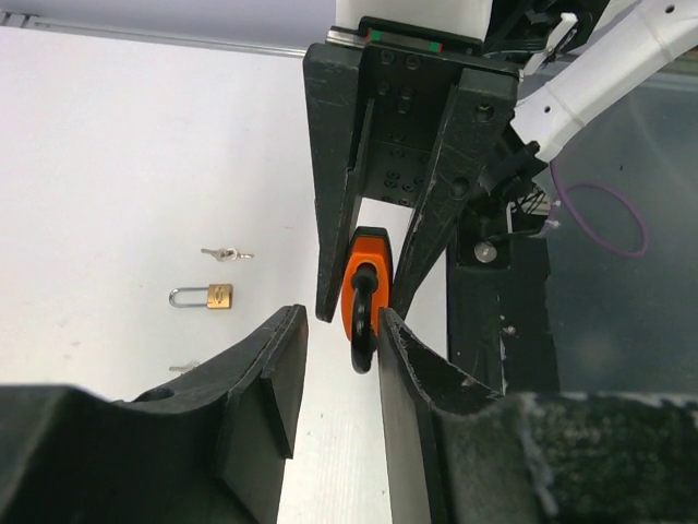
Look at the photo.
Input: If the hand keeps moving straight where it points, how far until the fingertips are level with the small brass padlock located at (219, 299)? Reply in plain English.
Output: Still 21.0 cm.
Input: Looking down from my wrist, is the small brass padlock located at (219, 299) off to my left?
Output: yes
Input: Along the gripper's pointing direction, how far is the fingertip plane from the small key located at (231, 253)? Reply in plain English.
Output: 27.4 cm or so.
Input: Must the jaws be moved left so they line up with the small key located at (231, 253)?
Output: yes
